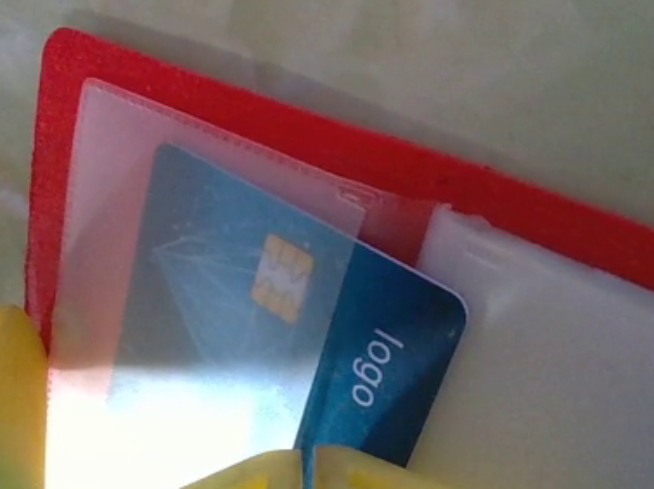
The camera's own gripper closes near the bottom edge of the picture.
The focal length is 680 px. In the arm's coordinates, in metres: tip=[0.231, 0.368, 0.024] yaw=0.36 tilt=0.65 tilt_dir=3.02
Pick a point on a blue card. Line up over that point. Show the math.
Blue card: pixel (381, 341)
Where the gripper would land: (337, 456)
Offset right in the picture ~ 0.007 m
Offset up in the picture ~ 0.020 m
Picture right, in the arm's axes = (cos(yaw), sin(yaw)) = (cos(0.36), sin(0.36)) = (0.936, 0.352)
Picture up, in the arm's axes = (-sin(yaw), cos(yaw)) = (-0.352, 0.936)
Move = offset right * picture right + offset up * picture up = 0.007 * (0.936, 0.352) + 0.020 * (-0.352, 0.936) = (0.000, 0.021) m
Target = tip + move = (0.231, 0.368) + (0.000, 0.021) = (0.231, 0.389) m
Length of the move = sqrt(0.000**2 + 0.021**2) = 0.021 m
Lined up to begin with (within 0.02 m)? 0.021 >= 0.02, so no
